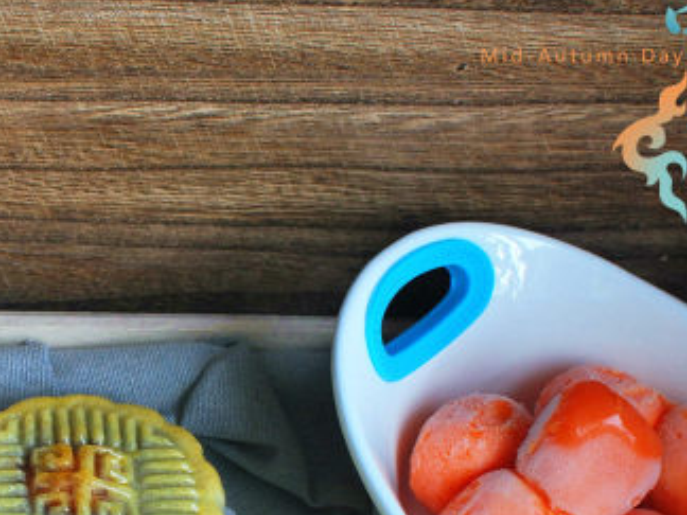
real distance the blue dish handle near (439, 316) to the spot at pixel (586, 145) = 0.06 m
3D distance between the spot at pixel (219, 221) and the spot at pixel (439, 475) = 0.09 m
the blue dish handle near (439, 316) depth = 0.57 m
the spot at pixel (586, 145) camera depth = 0.58 m
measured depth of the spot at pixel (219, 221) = 0.59 m
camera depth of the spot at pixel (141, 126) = 0.57 m
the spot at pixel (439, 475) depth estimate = 0.54 m
